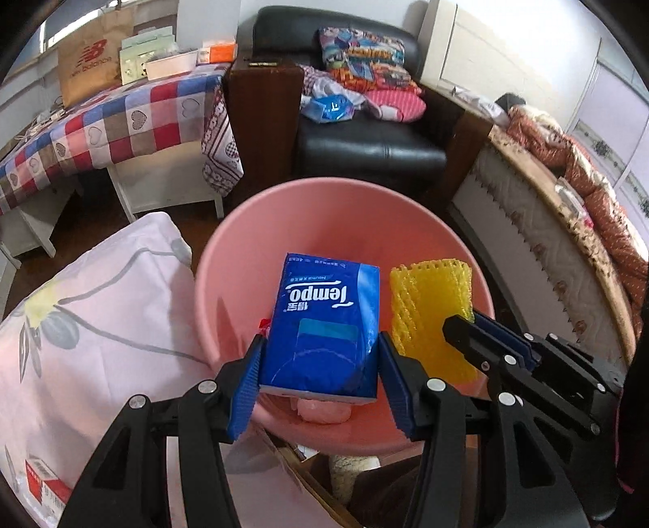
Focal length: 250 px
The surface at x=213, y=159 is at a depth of 22.4 in.
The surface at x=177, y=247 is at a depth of 8.4 in.
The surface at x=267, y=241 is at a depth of 8.9 in.
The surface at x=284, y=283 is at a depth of 4.9 in.
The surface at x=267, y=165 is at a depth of 25.5 in.
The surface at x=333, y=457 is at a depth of 18.2 in.
